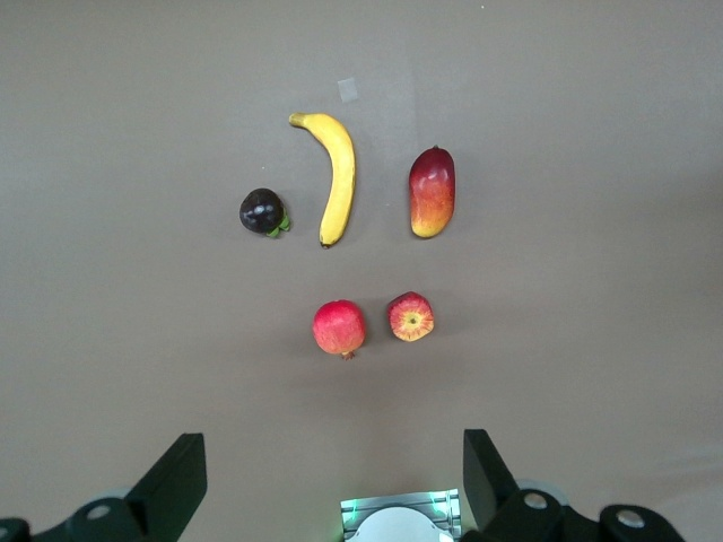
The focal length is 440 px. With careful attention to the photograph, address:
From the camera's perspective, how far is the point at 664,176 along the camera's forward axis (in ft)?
2.063

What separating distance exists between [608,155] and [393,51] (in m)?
0.340

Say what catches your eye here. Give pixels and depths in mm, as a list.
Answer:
- fruits (340,328): 606 mm

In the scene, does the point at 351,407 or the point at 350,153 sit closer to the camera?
the point at 350,153

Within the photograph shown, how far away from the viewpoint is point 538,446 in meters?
0.705

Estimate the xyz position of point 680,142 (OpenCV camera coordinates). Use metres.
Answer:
(0.451, -0.191, 0.620)

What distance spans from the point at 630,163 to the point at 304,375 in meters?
0.578

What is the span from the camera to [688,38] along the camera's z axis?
597 millimetres

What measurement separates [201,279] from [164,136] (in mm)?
214

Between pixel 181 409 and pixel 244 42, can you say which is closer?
pixel 244 42

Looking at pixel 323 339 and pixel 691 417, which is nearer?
pixel 323 339

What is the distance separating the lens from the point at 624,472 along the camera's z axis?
71.2 cm

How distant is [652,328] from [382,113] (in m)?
0.523

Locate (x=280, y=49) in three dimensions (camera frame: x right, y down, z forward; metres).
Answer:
(-0.117, -0.315, 0.604)

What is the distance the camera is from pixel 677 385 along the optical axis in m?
0.685

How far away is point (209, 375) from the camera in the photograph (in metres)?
0.689

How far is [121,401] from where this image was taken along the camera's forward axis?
0.698 metres

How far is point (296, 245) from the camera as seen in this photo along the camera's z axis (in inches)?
25.68
